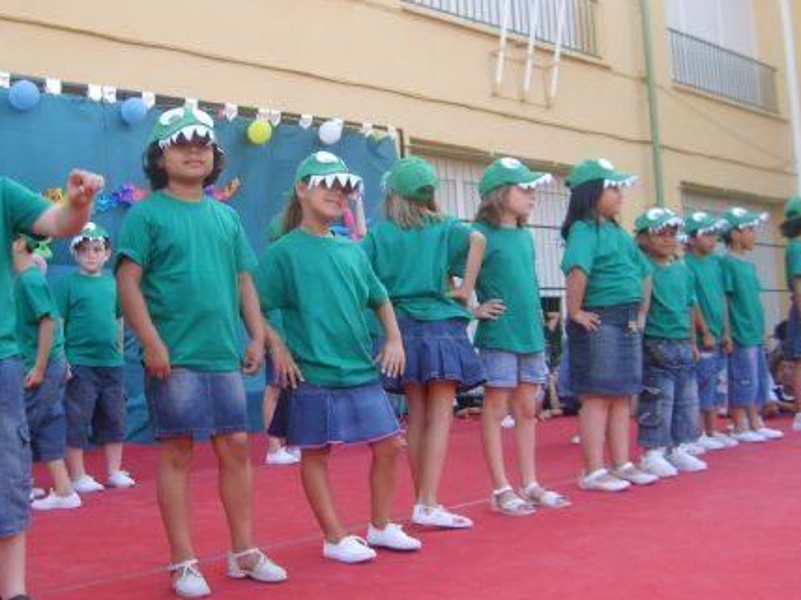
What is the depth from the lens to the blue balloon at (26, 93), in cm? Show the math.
Edges: (7, 95), (40, 95)
Actual span across the line of sight ≈ 23.3 cm
Apparent span = 40 - 7 = 33 px
Focal length ≈ 1060 px
Depth = focal length × actual span / apparent span = 1060 × 23.3 / 33 = 748.4 cm
